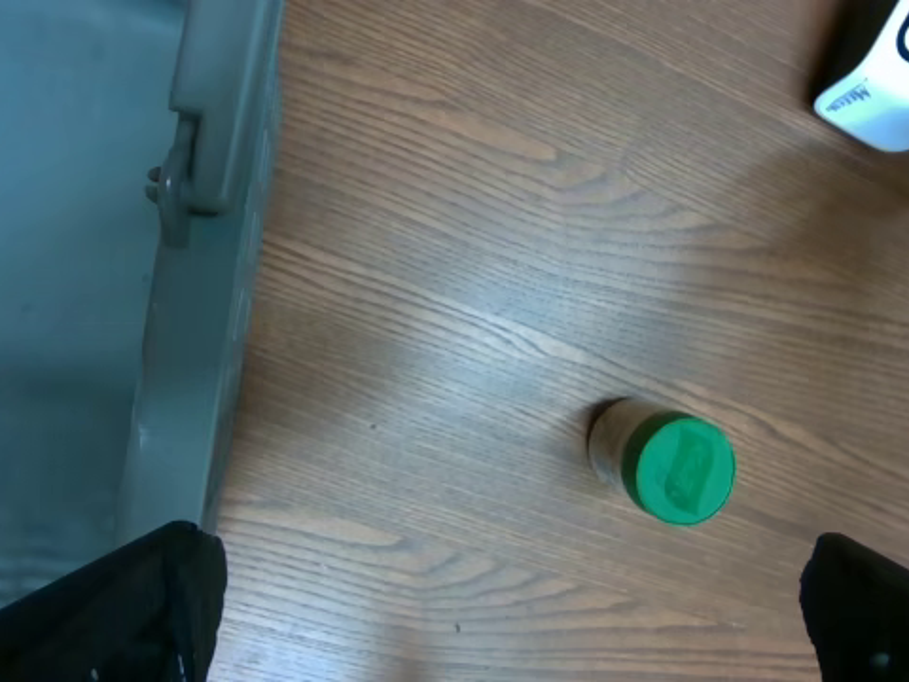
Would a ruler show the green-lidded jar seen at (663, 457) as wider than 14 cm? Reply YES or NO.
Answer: NO
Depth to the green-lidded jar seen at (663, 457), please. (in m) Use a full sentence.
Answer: In this image, the depth of the green-lidded jar seen at (663, 457) is roughly 0.361 m.
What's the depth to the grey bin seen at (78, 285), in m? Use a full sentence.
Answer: The z-distance from the camera to the grey bin seen at (78, 285) is 0.359 m.
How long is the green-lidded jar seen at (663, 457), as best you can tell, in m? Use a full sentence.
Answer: Tip to tip, the green-lidded jar seen at (663, 457) measures about 0.101 m.
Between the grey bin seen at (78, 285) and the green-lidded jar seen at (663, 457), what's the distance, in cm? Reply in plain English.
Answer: Straight-line distance, the grey bin seen at (78, 285) to the green-lidded jar seen at (663, 457): 35.9 cm.
